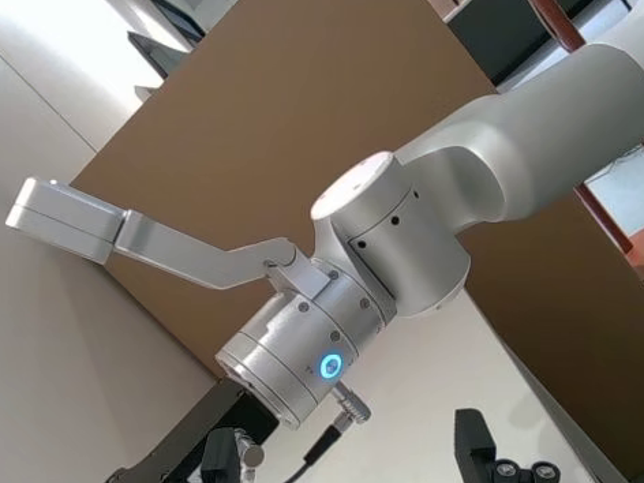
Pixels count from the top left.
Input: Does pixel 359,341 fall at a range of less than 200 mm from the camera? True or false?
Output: false
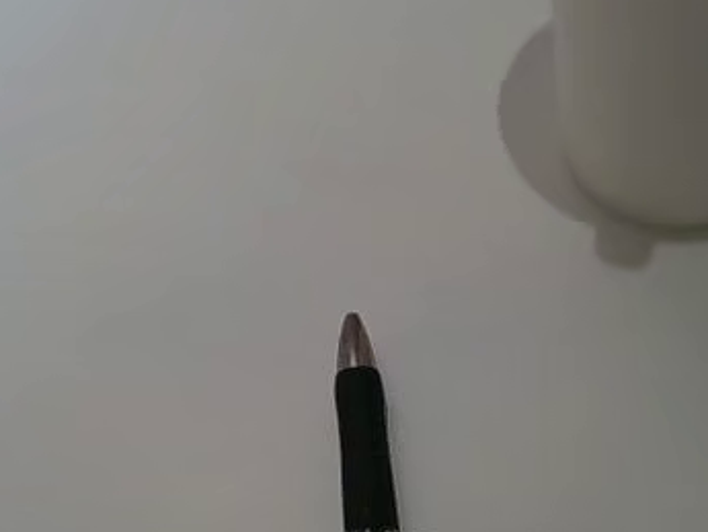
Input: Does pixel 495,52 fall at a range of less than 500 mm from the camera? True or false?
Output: true
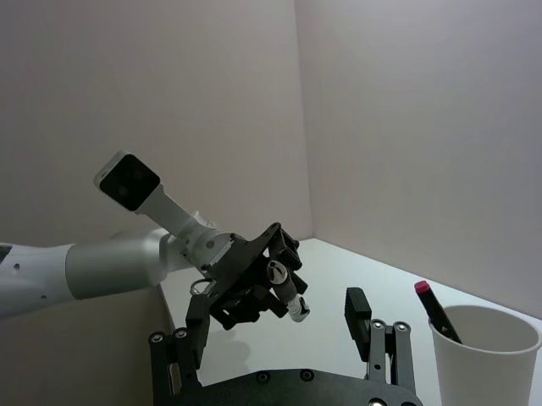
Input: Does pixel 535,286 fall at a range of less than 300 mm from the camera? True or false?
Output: false
